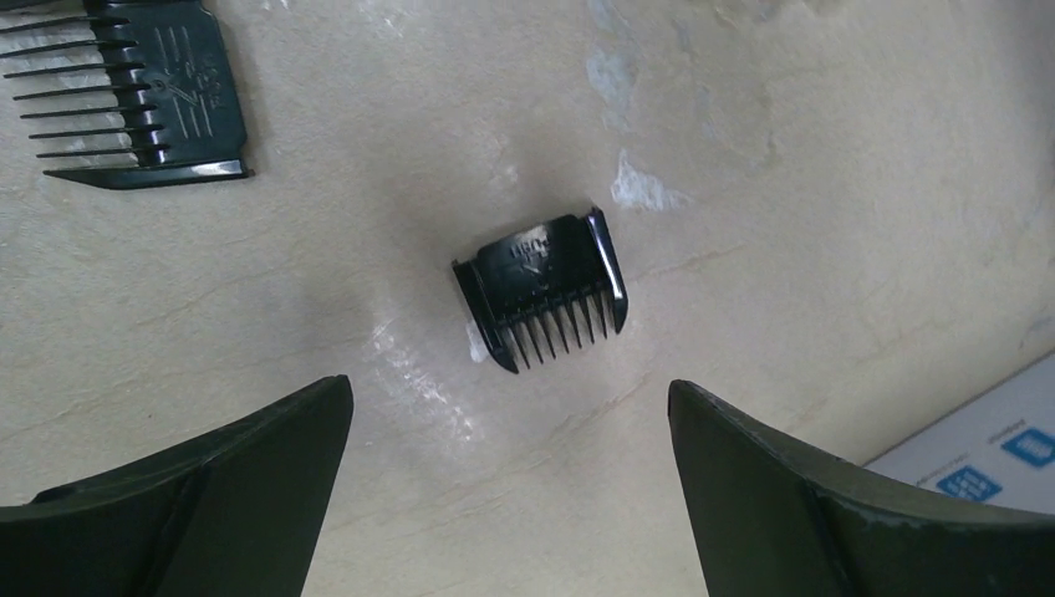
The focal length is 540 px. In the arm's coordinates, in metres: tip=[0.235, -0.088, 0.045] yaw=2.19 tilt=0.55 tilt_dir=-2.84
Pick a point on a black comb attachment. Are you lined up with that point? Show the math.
Black comb attachment: pixel (544, 289)
Where the gripper would land: (493, 349)
Gap right in the image ≈ 0.016 m
Gap up in the image ≈ 0.021 m
Image right, in the arm's axes = (cos(yaw), sin(yaw)) = (cos(2.19), sin(2.19)) = (-0.580, 0.814)
Image up, in the arm's axes = (-sin(yaw), cos(yaw)) = (-0.814, -0.580)
Move = gap right · image right + gap up · image up = 0.016 · (-0.580, 0.814) + 0.021 · (-0.814, -0.580) = (-0.026, 0.001) m
Target = tip + move = (0.235, -0.088) + (-0.026, 0.001) = (0.209, -0.087) m
Length of the move = √((-0.026)² + 0.001²) = 0.026 m
Lined up (within 0.02 m)? 0.026 ≥ 0.02, so no
